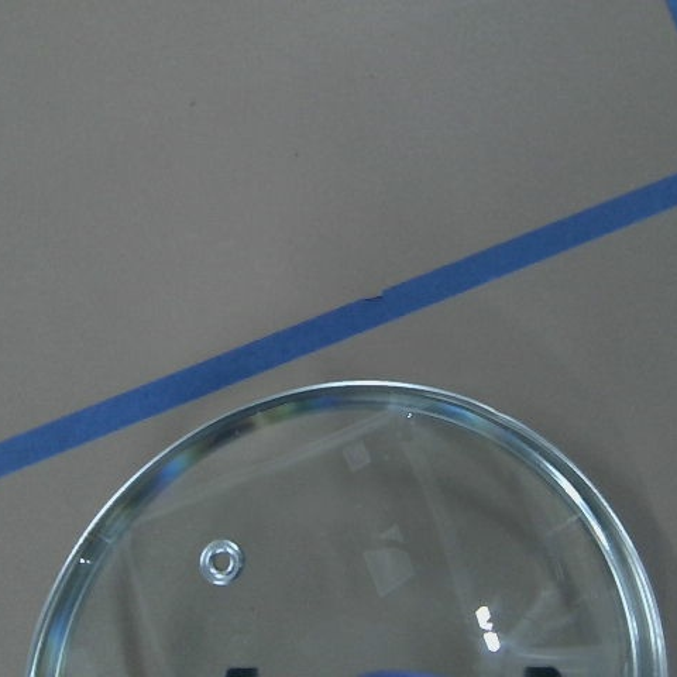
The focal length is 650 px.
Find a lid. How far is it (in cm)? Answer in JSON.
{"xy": [373, 528], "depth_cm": 20.2}
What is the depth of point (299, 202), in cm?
21.1
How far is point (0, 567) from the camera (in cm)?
20.1
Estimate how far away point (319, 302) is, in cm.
21.0
